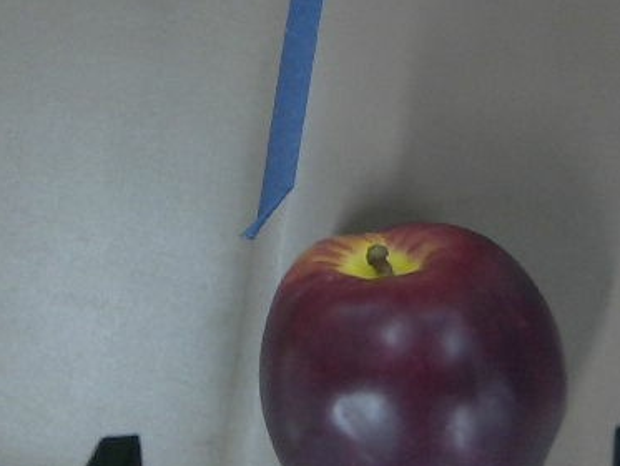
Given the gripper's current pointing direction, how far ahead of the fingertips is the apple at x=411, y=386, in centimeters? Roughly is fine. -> 3 cm from the fingertips.
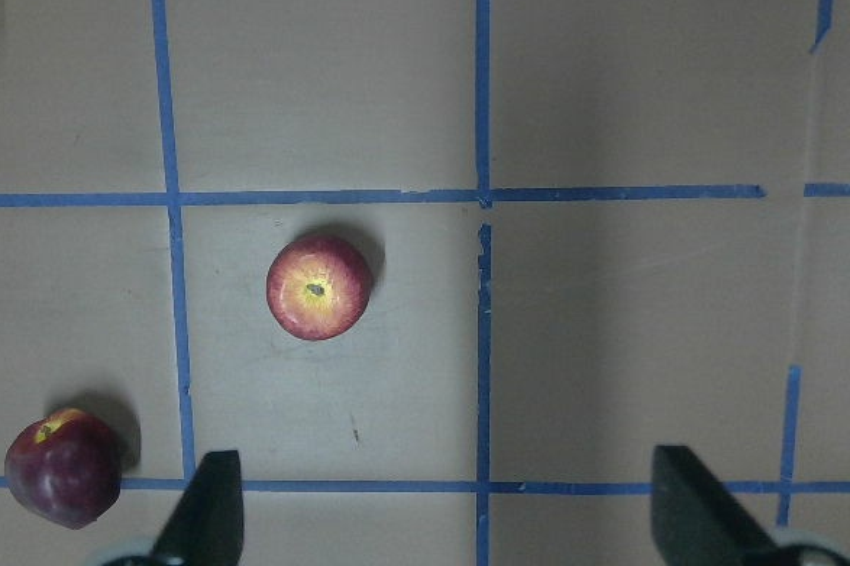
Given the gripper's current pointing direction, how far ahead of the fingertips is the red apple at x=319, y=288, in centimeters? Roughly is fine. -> 30 cm from the fingertips.
